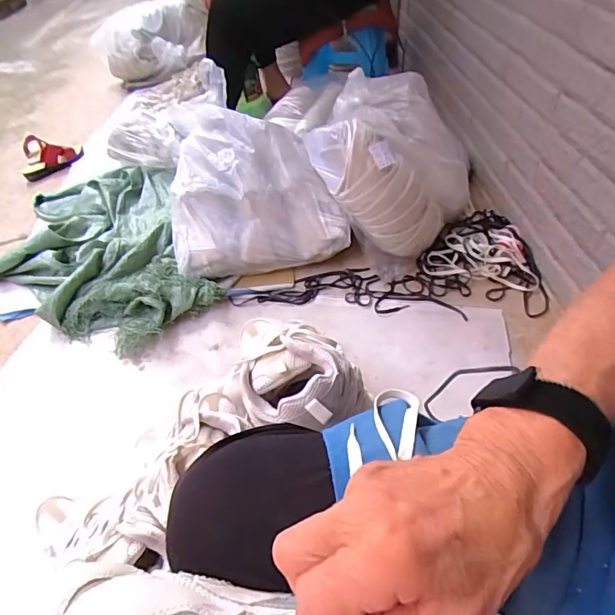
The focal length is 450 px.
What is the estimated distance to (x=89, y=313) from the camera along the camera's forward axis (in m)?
1.025

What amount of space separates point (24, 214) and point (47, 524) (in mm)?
1251

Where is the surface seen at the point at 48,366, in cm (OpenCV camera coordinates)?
(-56.7, 12.9, 97.8)

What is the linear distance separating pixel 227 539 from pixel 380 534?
12.6 cm

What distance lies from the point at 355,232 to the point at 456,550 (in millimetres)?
888

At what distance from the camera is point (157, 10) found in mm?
2220

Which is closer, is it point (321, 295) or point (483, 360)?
point (483, 360)

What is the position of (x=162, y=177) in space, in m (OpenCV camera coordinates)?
(-0.484, -0.434, 1.488)

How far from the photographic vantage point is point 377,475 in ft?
0.678

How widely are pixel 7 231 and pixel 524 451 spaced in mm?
1691

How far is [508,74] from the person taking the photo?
1011 millimetres

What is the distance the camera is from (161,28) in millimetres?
2253

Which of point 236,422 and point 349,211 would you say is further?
point 349,211

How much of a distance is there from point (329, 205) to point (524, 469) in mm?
898

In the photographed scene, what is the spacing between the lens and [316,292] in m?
1.026

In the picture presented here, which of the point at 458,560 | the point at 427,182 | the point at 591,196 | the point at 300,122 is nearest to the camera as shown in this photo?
the point at 458,560

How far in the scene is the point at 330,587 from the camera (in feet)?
0.575

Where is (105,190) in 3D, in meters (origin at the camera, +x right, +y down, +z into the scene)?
(-0.626, -0.363, 1.384)

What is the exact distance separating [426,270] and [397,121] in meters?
0.350

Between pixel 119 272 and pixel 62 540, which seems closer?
pixel 62 540

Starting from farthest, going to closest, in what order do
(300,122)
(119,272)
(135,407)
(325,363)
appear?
(300,122), (119,272), (135,407), (325,363)

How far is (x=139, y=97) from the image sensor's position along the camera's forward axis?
218.6 cm

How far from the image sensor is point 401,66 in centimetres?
190.5
